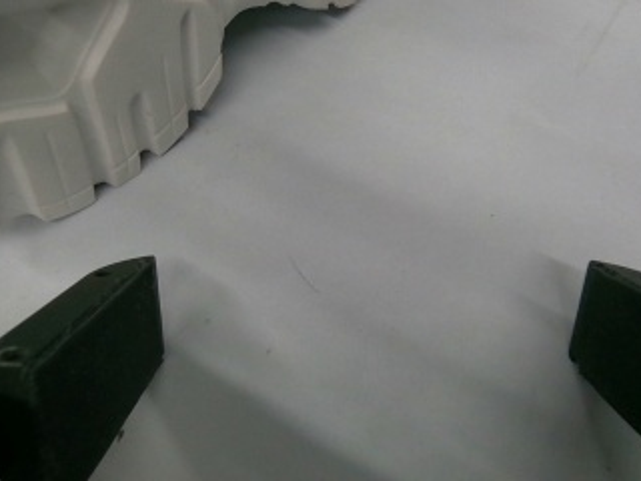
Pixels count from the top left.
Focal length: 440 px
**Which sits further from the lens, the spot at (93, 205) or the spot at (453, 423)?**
spot at (93, 205)

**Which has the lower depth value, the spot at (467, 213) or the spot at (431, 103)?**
spot at (467, 213)

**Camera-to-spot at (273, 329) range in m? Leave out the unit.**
0.129

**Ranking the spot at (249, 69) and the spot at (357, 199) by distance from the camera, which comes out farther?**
spot at (249, 69)

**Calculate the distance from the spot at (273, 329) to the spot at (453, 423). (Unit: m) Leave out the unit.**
0.056

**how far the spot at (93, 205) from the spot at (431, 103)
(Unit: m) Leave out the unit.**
0.130

